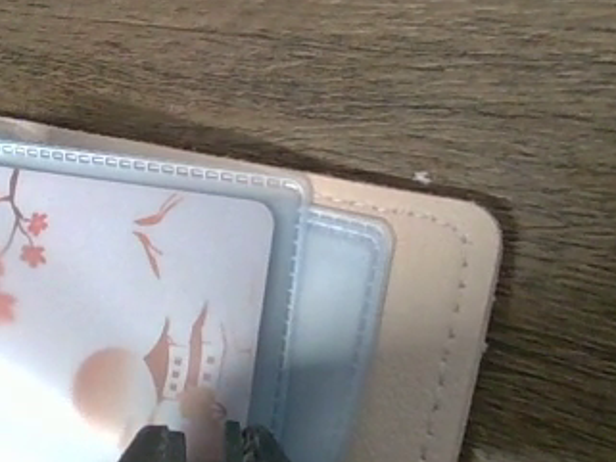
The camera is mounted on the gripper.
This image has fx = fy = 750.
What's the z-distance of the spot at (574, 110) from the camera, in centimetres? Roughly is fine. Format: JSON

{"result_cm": 9}

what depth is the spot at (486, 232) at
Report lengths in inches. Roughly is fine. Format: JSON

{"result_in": 4}

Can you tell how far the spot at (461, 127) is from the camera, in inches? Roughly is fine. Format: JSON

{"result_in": 4}

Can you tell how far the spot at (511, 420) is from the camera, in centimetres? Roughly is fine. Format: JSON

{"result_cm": 9}

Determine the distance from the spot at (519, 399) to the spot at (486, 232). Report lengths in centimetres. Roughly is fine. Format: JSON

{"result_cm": 2}

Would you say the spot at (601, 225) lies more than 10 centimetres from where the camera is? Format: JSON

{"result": false}

